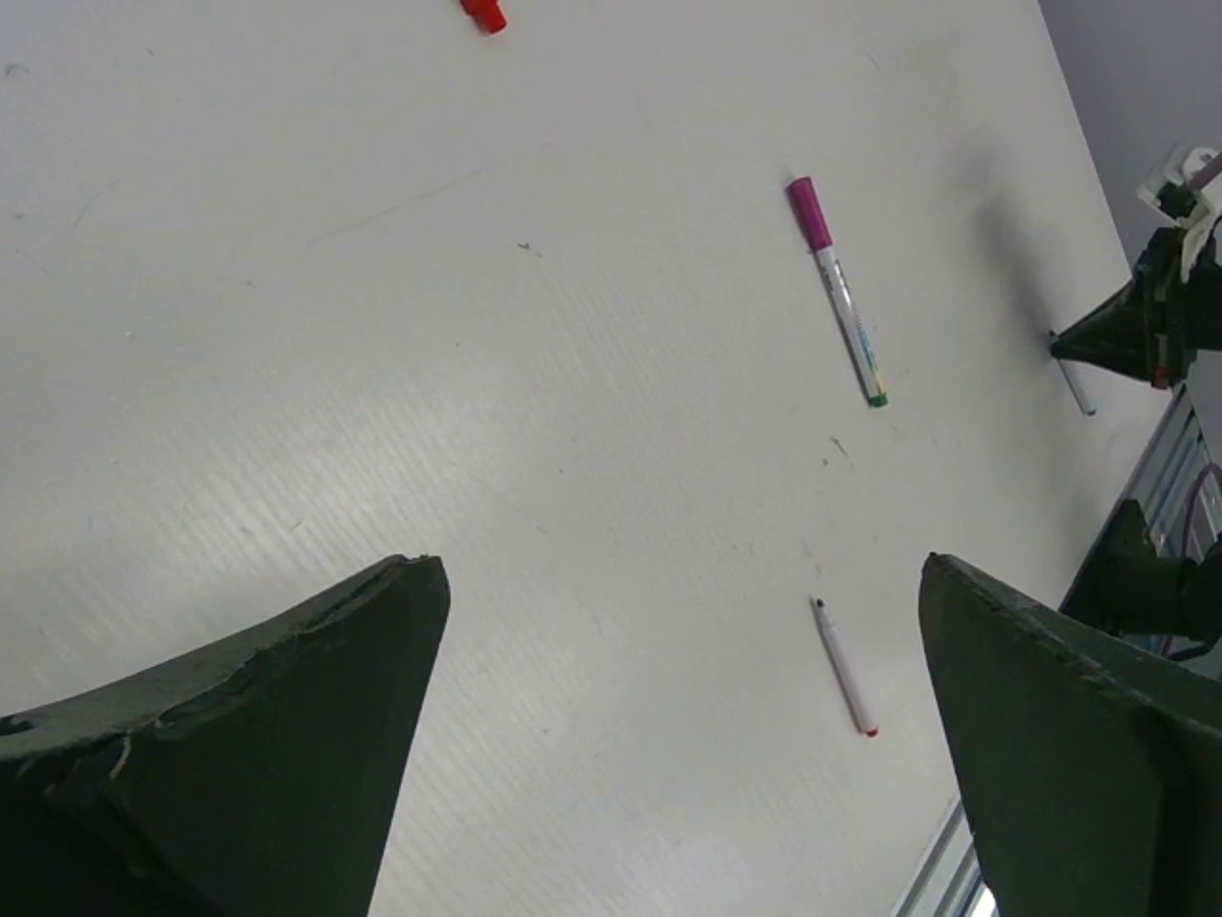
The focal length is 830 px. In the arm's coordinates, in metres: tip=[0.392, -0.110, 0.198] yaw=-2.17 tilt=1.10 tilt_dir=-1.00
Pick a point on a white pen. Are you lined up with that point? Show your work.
White pen: at (821, 616)
Where the gripper would land, going straight down: (360, 554)
Gap right in the image ≈ 0.245 m
Gap up in the image ≈ -0.035 m
Image right, in the arm's axes = (cos(yaw), sin(yaw)) = (cos(-2.17), sin(-2.17)) = (-0.564, -0.826)
Image up, in the arm's axes = (-sin(yaw), cos(yaw)) = (0.826, -0.564)
Move = gap right * image right + gap up * image up = 0.245 * (-0.564, -0.826) + (-0.035) * (0.826, -0.564) = (-0.167, -0.183) m
Target = tip + move = (0.392, -0.110) + (-0.167, -0.183) = (0.225, -0.293) m
Distance to move = sqrt((-0.167)^2 + (-0.183)^2) = 0.248 m
Lined up (within 0.02 m)? 0.248 >= 0.02, so no
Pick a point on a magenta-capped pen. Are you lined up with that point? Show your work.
Magenta-capped pen: at (804, 199)
Where the gripper would land, going straight down: (360, 554)
Gap right in the image ≈ 0.238 m
Gap up in the image ≈ 0.198 m
Image right, in the arm's axes = (cos(yaw), sin(yaw)) = (cos(-2.17), sin(-2.17)) = (-0.564, -0.826)
Image up, in the arm's axes = (-sin(yaw), cos(yaw)) = (0.826, -0.564)
Move = gap right * image right + gap up * image up = 0.238 * (-0.564, -0.826) + 0.198 * (0.826, -0.564) = (0.029, -0.308) m
Target = tip + move = (0.392, -0.110) + (0.029, -0.308) = (0.421, -0.418) m
Distance to move = sqrt(0.029^2 + (-0.308)^2) = 0.309 m
Lined up (within 0.02 m)? 0.309 >= 0.02, so no
